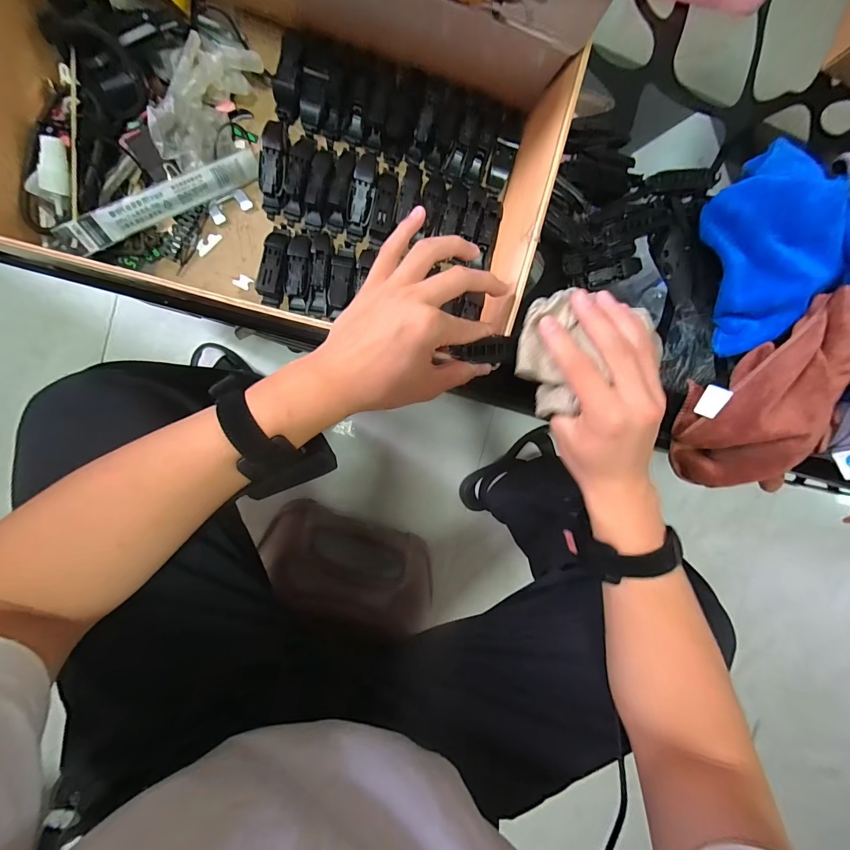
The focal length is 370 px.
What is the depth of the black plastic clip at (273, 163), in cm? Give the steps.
Edges: (276, 120), (269, 218)
Real span ≈ 9.2 cm
Apparent span = √((276 − 269)² + (218 − 120)²) = 98 px
Distance = focal length × real span ÷ apparent span = 370 × 9.2 ÷ 98 = 34.7 cm
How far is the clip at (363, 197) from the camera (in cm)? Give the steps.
Edges: (368, 153), (353, 241)
Real span ≈ 8.7 cm
Apparent span = √((368 − 353)² + (241 − 153)²) = 89 px
Distance = focal length × real span ÷ apparent span = 370 × 8.7 ÷ 89 = 36.2 cm
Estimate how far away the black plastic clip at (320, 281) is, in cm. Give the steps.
Edges: (323, 233), (317, 318)
Real span ≈ 8.2 cm
Apparent span = √((323 − 317)² + (318 − 233)²) = 85 px
Distance = focal length × real span ÷ apparent span = 370 × 8.2 ÷ 85 = 35.7 cm
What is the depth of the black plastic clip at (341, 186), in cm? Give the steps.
Edges: (345, 150), (333, 234)
Real span ≈ 8.0 cm
Apparent span = √((345 − 333)² + (234 − 150)²) = 85 px
Distance = focal length × real span ÷ apparent span = 370 × 8.0 ÷ 85 = 34.8 cm
